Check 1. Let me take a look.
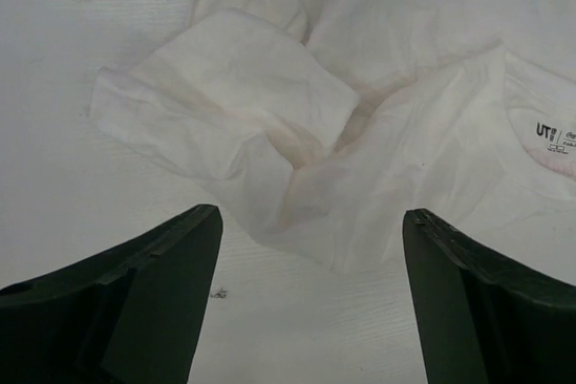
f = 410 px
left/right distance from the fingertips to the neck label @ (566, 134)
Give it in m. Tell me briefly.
Roughly 0.198 m right.

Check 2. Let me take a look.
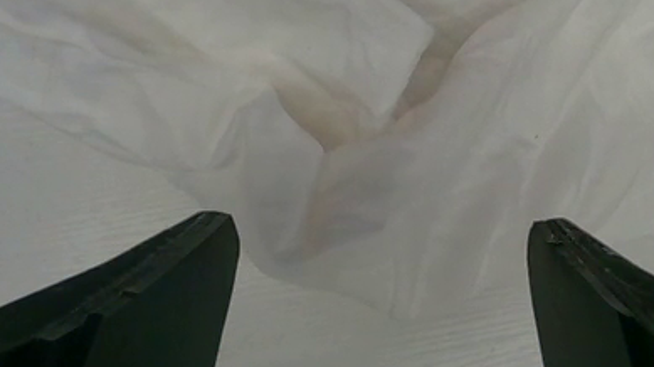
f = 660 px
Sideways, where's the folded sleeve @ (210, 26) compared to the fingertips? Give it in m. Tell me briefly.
Roughly 0.066 m left for the folded sleeve @ (210, 26).

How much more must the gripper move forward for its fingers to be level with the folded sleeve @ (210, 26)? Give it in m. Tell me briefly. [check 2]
About 0.107 m, forward only.

